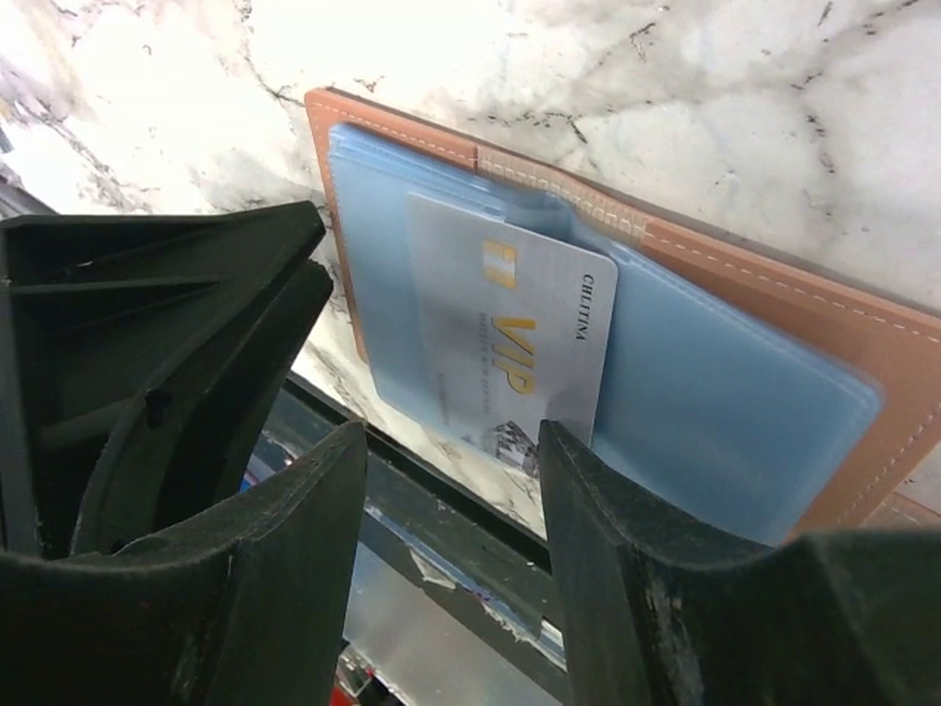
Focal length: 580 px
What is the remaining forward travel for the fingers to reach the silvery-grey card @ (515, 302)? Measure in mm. Around 15 mm forward.
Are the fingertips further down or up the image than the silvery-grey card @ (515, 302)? In the image, the fingertips appear further down.
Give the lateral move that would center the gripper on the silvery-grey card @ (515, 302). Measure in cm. Roughly 1.6 cm right for the silvery-grey card @ (515, 302).
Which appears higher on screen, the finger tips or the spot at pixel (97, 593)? In the image, the finger tips appear higher than the spot at pixel (97, 593).
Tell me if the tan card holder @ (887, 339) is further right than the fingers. yes
